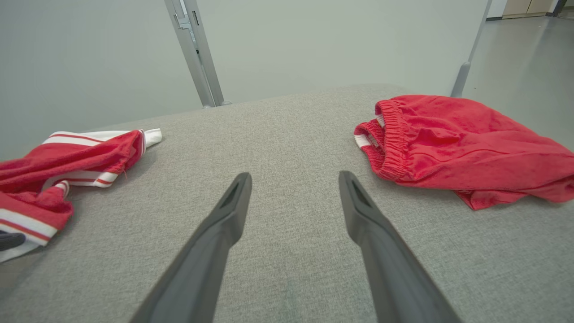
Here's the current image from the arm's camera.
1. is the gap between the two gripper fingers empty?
Yes, there's nothing held between the fingers.
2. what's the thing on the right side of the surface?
It's a crumpled red garment with a gathered elastic edge.
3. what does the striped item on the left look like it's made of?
It looks like soft knit fabric.
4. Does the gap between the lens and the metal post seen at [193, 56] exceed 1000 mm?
no
